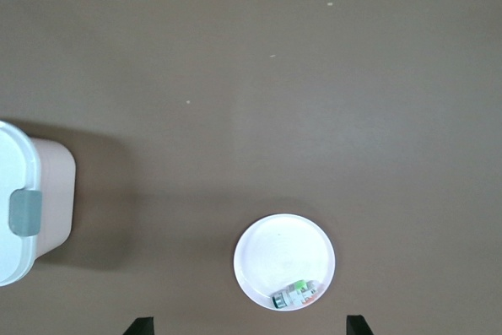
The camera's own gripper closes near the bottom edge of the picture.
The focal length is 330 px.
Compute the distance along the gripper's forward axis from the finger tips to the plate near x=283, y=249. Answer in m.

0.440 meters from the fingertips.

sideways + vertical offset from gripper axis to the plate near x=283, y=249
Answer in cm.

The gripper should go 3.7 centimeters right and 7.6 centimeters down.

